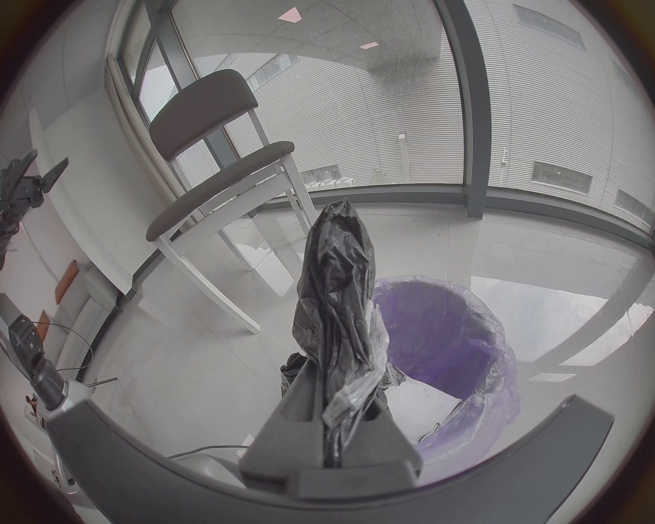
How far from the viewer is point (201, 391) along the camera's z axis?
0.449m

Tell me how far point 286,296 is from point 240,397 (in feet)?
1.183

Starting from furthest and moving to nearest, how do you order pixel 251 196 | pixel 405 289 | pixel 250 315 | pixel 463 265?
pixel 250 315 → pixel 463 265 → pixel 251 196 → pixel 405 289

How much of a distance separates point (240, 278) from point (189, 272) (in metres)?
0.459

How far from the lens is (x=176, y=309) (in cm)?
83.5

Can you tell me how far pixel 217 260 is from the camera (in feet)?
3.420

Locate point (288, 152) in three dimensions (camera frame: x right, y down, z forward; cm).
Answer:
(-7.4, -21.4, 30.6)

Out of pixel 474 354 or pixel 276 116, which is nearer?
pixel 474 354

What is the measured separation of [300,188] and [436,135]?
620 millimetres

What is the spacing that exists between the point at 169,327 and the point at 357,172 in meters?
1.321

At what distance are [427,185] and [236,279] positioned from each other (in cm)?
100.7

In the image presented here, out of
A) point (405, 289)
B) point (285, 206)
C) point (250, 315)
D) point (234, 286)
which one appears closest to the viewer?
point (405, 289)

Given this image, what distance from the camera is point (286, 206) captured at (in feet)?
3.928

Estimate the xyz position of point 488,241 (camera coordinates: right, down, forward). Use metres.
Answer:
(0.554, -0.072, 0.473)

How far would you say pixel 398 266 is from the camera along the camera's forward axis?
554 millimetres

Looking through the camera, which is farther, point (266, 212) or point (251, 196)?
point (266, 212)

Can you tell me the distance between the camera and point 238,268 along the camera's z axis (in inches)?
34.19

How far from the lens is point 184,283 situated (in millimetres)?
1006

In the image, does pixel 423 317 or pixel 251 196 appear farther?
pixel 251 196

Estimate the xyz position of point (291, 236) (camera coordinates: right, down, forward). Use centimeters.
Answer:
(-17.8, -13.7, 89.9)

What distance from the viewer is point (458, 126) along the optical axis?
456 mm

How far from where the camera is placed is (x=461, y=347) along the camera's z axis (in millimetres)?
180

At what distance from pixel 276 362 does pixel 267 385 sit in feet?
0.236
